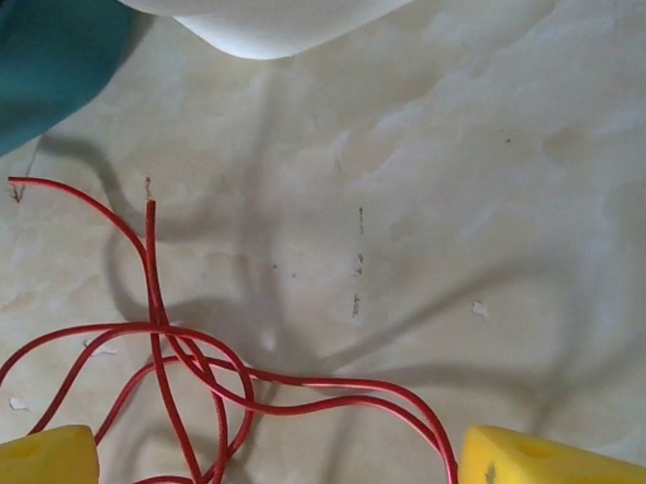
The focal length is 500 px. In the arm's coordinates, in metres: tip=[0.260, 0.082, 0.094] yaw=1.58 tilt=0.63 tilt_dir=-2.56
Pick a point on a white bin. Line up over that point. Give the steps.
White bin: at (257, 5)
Spot straight below the gripper: (366, 381)
Gap right in the image: about -0.018 m
Gap up in the image: about 0.108 m
Image right, in the arm's axes = (cos(yaw), sin(yaw)) = (cos(1.58), sin(1.58)) = (-0.009, 1.000)
Image up, in the arm's axes = (-sin(yaw), cos(yaw)) = (-1.000, -0.009)
Move = gap right * image right + gap up * image up = -0.018 * (-0.009, 1.000) + 0.108 * (-1.000, -0.009) = (-0.108, -0.019) m
New position = tip + move = (0.260, 0.082) + (-0.108, -0.019) = (0.152, 0.063) m
Length of the move = sqrt((-0.108)^2 + (-0.019)^2) = 0.110 m
Lined up already (within 0.02 m)? 0.110 >= 0.02, so no
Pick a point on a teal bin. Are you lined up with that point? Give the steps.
Teal bin: at (52, 48)
Spot straight below the gripper: (366, 381)
Gap right in the image: about -0.097 m
Gap up in the image: about 0.115 m
Image right, in the arm's axes = (cos(yaw), sin(yaw)) = (cos(1.58), sin(1.58)) = (-0.009, 1.000)
Image up, in the arm's axes = (-sin(yaw), cos(yaw)) = (-1.000, -0.009)
Move = gap right * image right + gap up * image up = -0.097 * (-0.009, 1.000) + 0.115 * (-1.000, -0.009) = (-0.114, -0.098) m
New position = tip + move = (0.260, 0.082) + (-0.114, -0.098) = (0.146, -0.016) m
Length of the move = sqrt((-0.114)^2 + (-0.098)^2) = 0.150 m
Lined up (within 0.02 m)? 0.150 >= 0.02, so no
